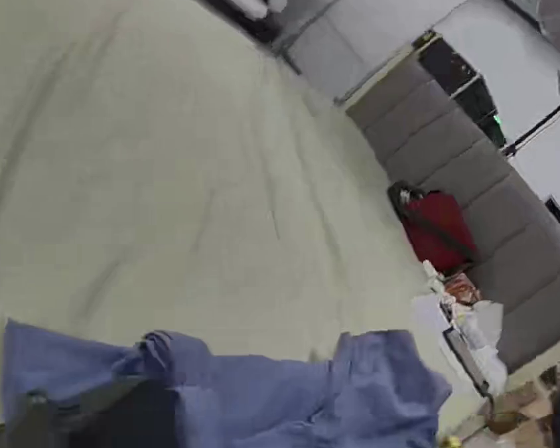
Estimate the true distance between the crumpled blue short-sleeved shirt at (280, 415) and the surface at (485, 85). Approximately 4.716 meters.
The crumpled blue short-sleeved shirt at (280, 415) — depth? Approximately 0.291 meters.
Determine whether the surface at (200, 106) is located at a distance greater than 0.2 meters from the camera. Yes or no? Yes.
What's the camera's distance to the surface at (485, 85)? Approximately 3.879 meters.
